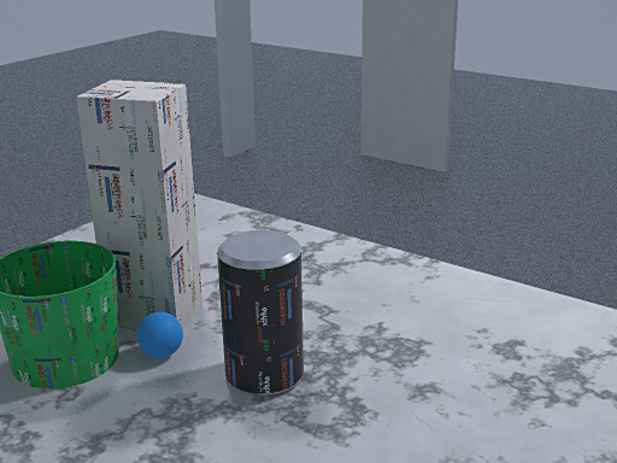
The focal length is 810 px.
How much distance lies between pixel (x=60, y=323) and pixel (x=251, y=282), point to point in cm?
~16.1 cm.
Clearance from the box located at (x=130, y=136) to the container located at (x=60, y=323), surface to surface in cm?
~0.7 cm.
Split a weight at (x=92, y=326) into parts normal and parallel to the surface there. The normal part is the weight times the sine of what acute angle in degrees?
~5°.
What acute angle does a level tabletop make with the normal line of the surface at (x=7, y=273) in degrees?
~4°.
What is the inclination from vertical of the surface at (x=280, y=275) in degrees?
~0°.
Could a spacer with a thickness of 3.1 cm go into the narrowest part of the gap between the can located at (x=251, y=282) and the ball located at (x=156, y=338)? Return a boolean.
True
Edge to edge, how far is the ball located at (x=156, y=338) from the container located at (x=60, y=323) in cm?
~1.7 cm.
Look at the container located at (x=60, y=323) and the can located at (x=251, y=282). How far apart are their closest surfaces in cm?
~9.3 cm.
